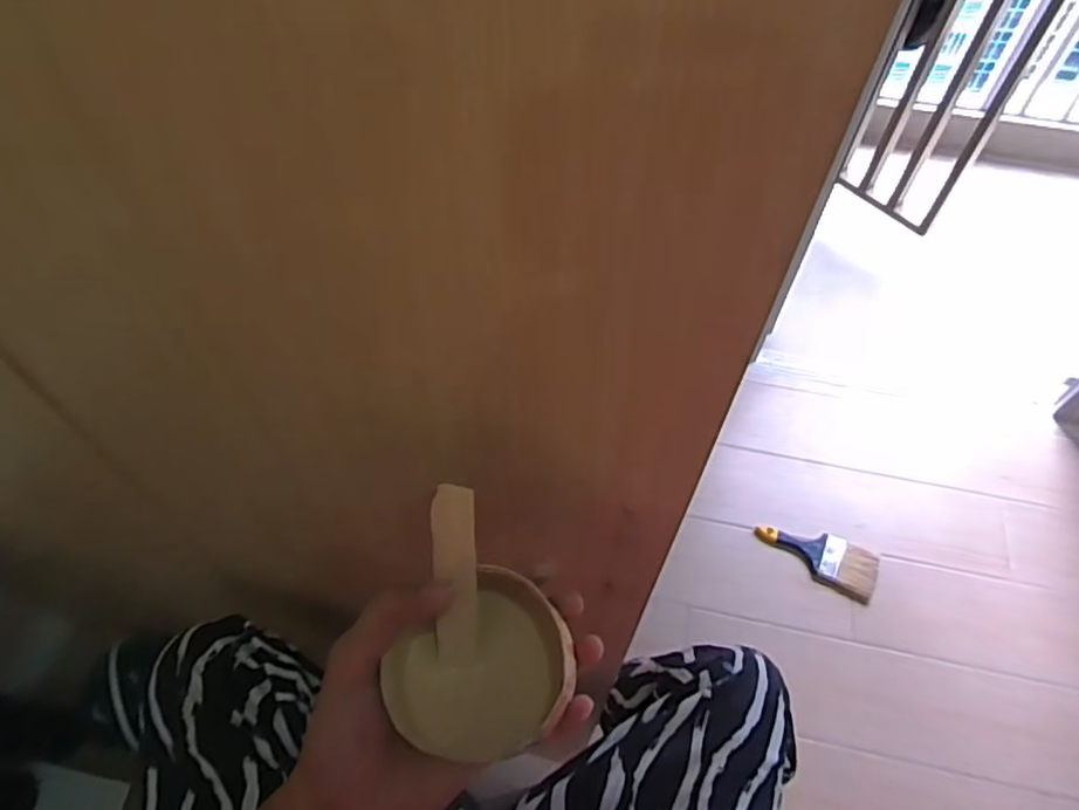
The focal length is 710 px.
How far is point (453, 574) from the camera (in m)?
0.34
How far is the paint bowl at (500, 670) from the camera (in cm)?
34.8
